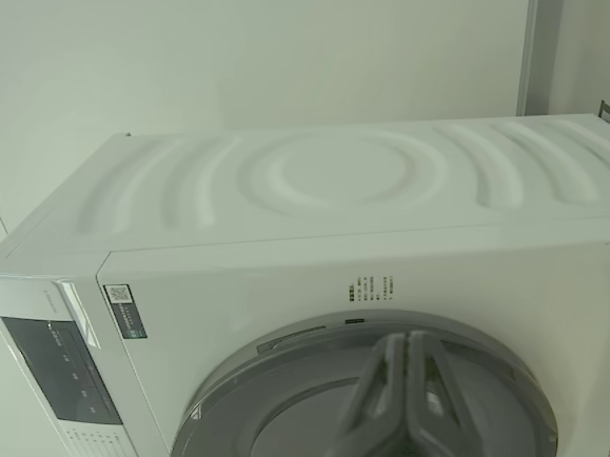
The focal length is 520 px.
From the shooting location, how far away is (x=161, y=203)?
0.502 meters

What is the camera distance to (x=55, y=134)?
98.2 cm

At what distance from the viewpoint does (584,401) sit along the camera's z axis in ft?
1.522

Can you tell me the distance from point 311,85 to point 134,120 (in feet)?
0.994

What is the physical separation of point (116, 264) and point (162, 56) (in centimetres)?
58.1

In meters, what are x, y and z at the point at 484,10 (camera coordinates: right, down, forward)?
(0.293, -0.360, 0.851)

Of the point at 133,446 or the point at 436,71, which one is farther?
the point at 436,71

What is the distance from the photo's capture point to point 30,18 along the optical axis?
90.2 cm

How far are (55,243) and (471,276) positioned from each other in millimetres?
333

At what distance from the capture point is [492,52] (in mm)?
877

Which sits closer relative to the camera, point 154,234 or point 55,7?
point 154,234

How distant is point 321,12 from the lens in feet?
2.862

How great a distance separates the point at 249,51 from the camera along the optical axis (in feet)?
2.971

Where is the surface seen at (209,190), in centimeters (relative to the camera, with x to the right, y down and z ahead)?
(-8.6, -3.4, 51.7)

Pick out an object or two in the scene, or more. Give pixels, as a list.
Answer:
- door [213, 433]

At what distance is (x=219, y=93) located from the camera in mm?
938

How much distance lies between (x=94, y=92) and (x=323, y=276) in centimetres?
69.7
